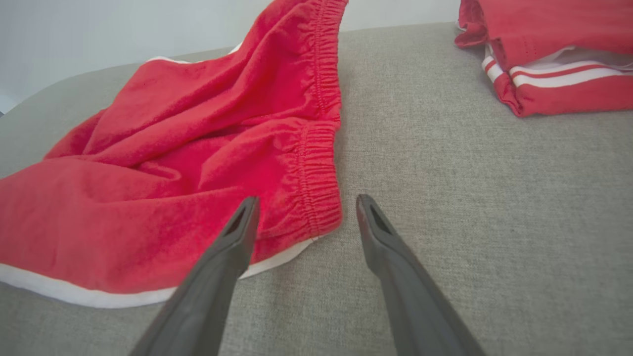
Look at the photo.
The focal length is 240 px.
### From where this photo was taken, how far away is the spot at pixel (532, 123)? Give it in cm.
About 15.8 cm.

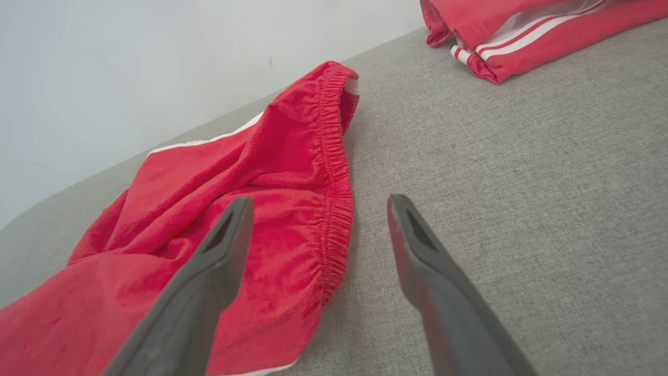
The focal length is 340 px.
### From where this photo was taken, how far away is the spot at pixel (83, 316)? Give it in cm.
About 20.6 cm.

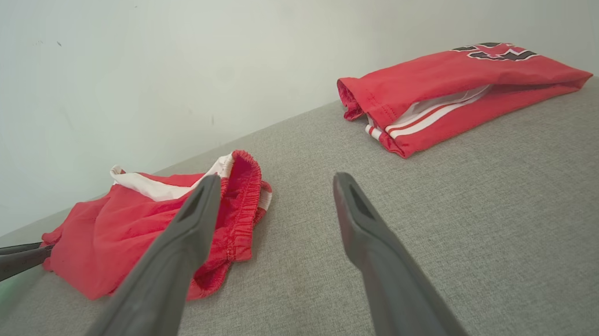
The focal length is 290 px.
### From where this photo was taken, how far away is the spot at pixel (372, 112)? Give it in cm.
About 28.8 cm.

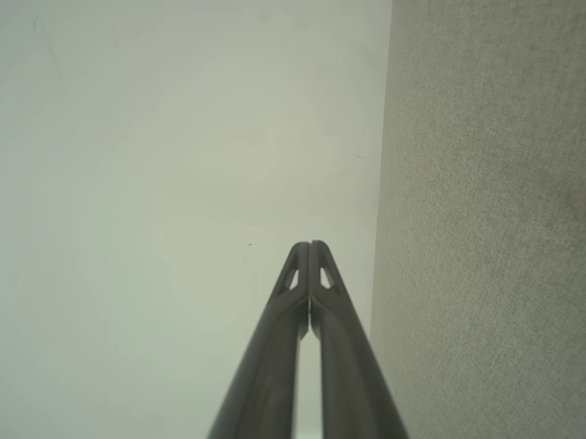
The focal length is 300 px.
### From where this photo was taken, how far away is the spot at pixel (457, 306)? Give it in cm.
About 22.4 cm.

